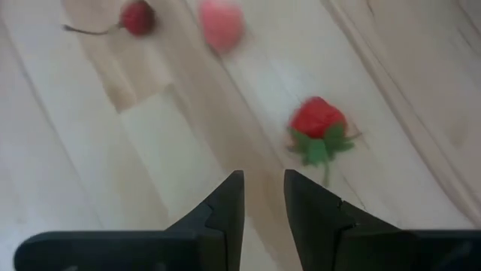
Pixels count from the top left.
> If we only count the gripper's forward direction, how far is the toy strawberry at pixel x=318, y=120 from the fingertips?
41 millimetres
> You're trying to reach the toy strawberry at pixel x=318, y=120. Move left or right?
Right
